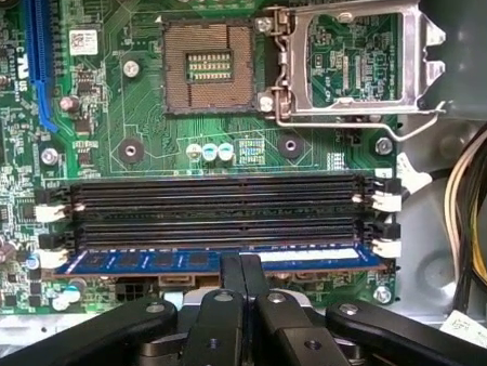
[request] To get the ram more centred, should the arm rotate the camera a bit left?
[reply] Yes.
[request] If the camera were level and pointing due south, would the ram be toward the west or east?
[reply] East.
